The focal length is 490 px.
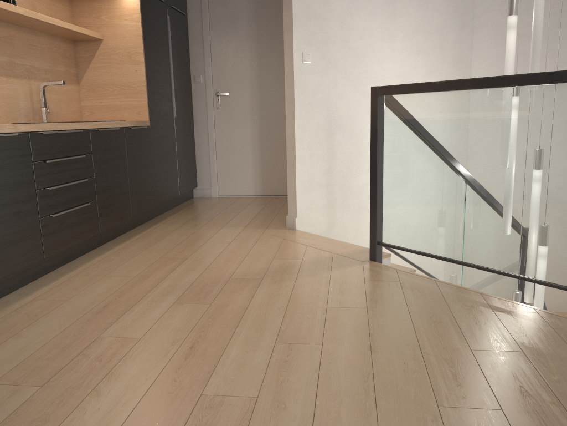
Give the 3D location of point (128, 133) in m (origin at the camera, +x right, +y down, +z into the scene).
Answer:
(-1.18, -0.61, 3.75)

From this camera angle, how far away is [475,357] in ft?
5.68

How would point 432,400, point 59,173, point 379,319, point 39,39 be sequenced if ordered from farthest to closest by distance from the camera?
point 39,39
point 59,173
point 379,319
point 432,400

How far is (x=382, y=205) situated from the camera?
281 cm

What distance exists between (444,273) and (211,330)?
1.96 metres

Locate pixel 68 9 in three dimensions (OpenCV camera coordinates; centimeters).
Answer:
(-175, -165, 400)

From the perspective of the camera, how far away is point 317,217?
153 inches

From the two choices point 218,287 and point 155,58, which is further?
point 155,58

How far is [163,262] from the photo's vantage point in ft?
9.80

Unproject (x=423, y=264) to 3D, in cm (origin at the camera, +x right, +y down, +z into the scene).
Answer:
(91, 34, 321)

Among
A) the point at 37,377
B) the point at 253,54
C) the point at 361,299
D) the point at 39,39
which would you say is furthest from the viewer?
the point at 253,54

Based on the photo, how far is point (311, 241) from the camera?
3.39 metres

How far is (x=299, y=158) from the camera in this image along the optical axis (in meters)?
3.68

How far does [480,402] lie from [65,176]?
2502mm

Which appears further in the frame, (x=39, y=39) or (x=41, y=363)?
(x=39, y=39)

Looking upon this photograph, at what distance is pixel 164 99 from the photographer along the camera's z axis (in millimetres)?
4485

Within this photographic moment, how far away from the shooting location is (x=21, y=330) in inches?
80.9

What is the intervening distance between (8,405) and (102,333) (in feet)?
1.70

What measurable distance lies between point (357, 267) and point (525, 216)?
0.95 meters

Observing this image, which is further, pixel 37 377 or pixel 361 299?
pixel 361 299

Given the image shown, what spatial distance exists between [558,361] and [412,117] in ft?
4.48

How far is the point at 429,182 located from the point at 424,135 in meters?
0.24

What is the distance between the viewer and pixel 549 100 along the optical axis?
6.63 ft
